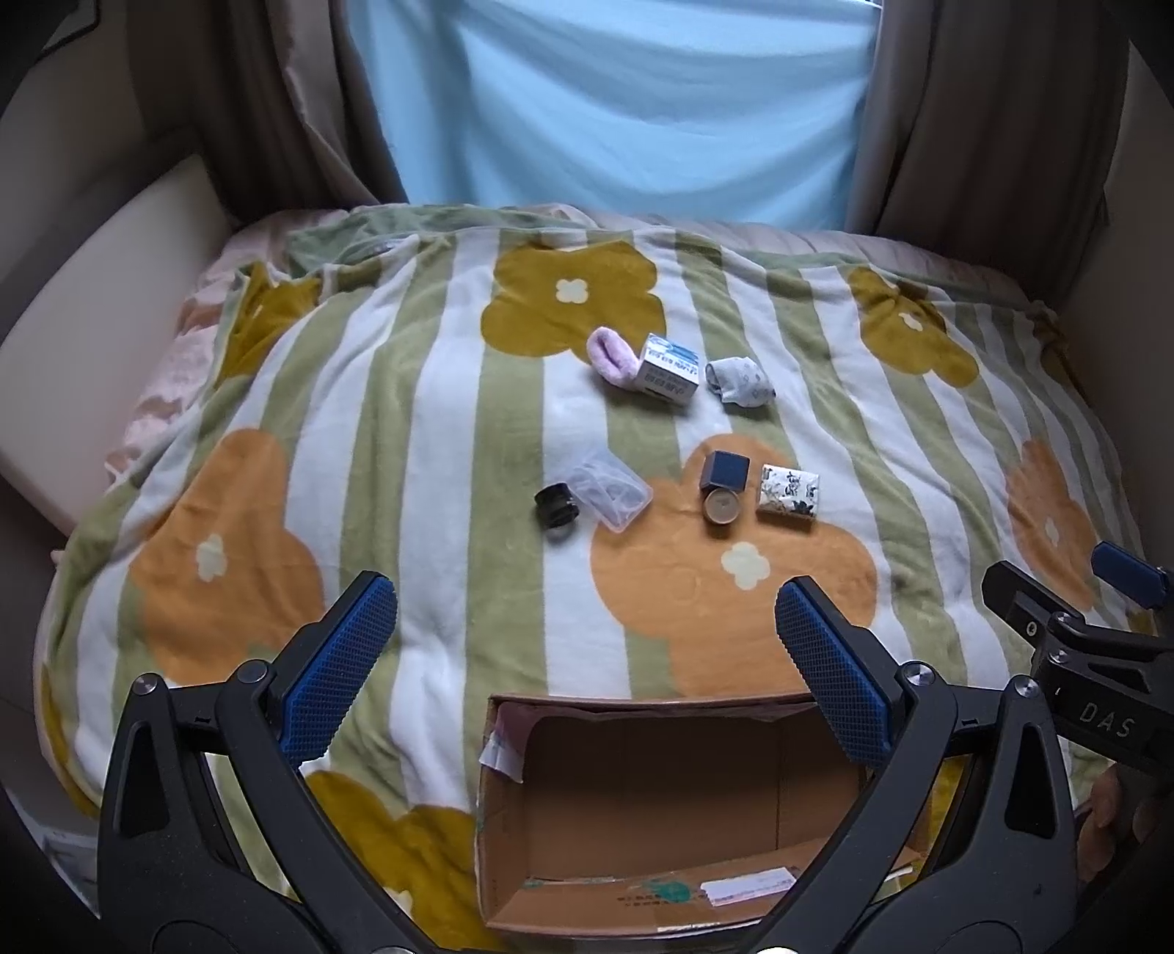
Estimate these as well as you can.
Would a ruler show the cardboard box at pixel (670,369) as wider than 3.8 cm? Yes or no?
yes
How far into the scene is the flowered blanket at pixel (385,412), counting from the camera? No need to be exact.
44 cm
